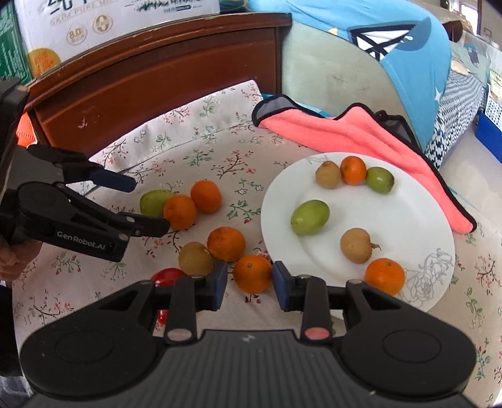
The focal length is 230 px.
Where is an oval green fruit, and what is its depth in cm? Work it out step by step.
Pixel: (310, 217)
Opposite edges: (294, 232), (325, 203)
Size in the image = sqrt((325 - 294)^2 + (232 - 203)^2) = 42 px
Physical size ≈ 3.8 cm
Depth = focal length * physical size / size in the image = 230 * 3.8 / 42 = 20.8 cm
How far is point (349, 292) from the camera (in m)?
0.078
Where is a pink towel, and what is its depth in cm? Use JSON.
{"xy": [355, 132], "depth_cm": 27.1}
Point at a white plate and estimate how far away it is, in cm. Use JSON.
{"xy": [417, 201], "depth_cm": 21.4}
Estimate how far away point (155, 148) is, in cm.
32.1
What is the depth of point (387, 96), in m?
0.274
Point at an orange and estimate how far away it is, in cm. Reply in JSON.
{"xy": [385, 275], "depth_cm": 14.5}
